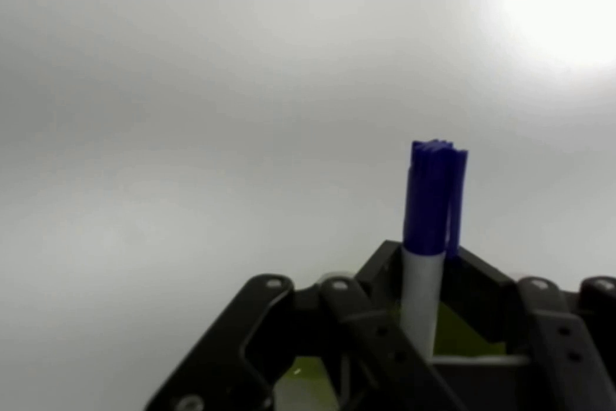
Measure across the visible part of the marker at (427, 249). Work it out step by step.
Actual size: about 1.9 cm
Endpoints: (402, 247), (457, 252)
Apparent size = sqrt((457 - 402)^2 + (252 - 247)^2) = 55 px
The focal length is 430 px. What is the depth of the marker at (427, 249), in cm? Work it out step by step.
Depth = focal length * actual size / apparent size = 430 * 1.9 / 55 = 14.9 cm
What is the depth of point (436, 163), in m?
0.14
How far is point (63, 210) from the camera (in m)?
0.22
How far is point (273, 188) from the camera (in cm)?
26.0
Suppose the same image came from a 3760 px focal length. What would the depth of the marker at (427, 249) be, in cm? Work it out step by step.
Depth = focal length * actual size / apparent size = 3760 * 1.9 / 55 = 129.9 cm
